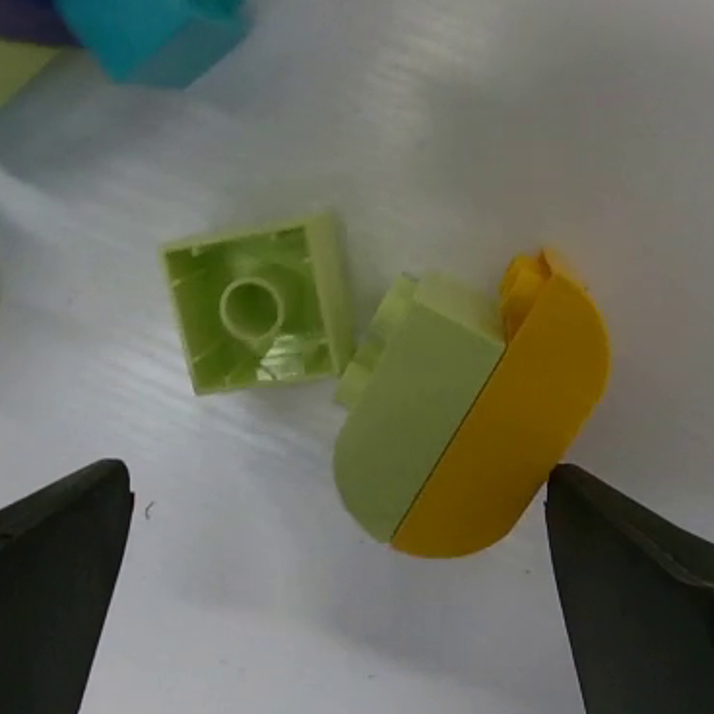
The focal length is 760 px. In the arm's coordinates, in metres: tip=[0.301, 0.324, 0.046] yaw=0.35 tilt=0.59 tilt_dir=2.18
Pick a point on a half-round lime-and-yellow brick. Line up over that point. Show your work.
Half-round lime-and-yellow brick: pixel (474, 416)
Where the gripper would land: (334, 480)
Gap right in the image ≈ 0.026 m
Gap up in the image ≈ 0.017 m
Image right, in the arm's axes = (cos(yaw), sin(yaw)) = (cos(0.35), sin(0.35)) = (0.939, 0.343)
Image up, in the arm's axes = (-sin(yaw), cos(yaw)) = (-0.343, 0.939)
Move = gap right × image right + gap up × image up = 0.026 × (0.939, 0.343) + 0.017 × (-0.343, 0.939) = (0.019, 0.025) m
Goal = tip + move = (0.301, 0.324) + (0.019, 0.025) = (0.320, 0.349) m
Length of the move = √(0.019² + 0.025²) = 0.031 m
Lined up already (within 0.02 m)? 0.031 ≥ 0.02, so no
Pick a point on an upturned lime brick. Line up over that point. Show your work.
Upturned lime brick: pixel (255, 299)
Where the gripper would land: (334, 480)
Gap right in the image ≈ -0.018 m
Gap up in the image ≈ 0.033 m
Image right, in the arm's axes = (cos(yaw), sin(yaw)) = (cos(0.35), sin(0.35)) = (0.939, 0.343)
Image up, in the arm's axes = (-sin(yaw), cos(yaw)) = (-0.343, 0.939)
Move = gap right × image right + gap up × image up = -0.018 × (0.939, 0.343) + 0.033 × (-0.343, 0.939) = (-0.028, 0.025) m
Goal = tip + move = (0.301, 0.324) + (-0.028, 0.025) = (0.273, 0.349) m
Length of the move = √((-0.028)² + 0.025²) = 0.038 m
Lined up already (within 0.02 m)? 0.038 ≥ 0.02, so no
